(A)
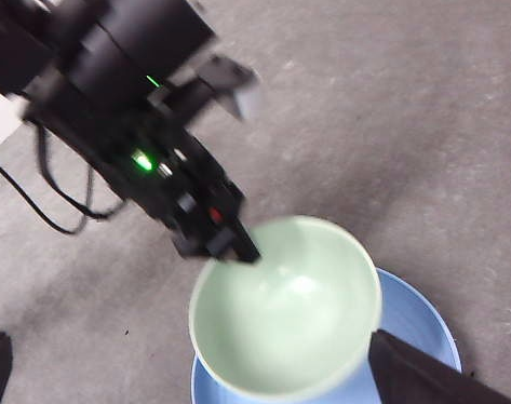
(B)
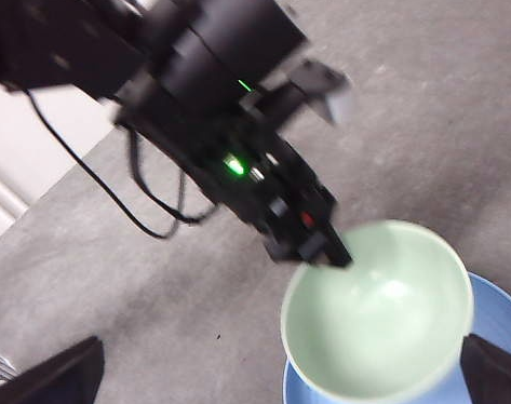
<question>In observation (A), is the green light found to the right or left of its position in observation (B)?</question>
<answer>left</answer>
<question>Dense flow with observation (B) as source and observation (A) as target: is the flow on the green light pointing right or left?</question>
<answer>left</answer>
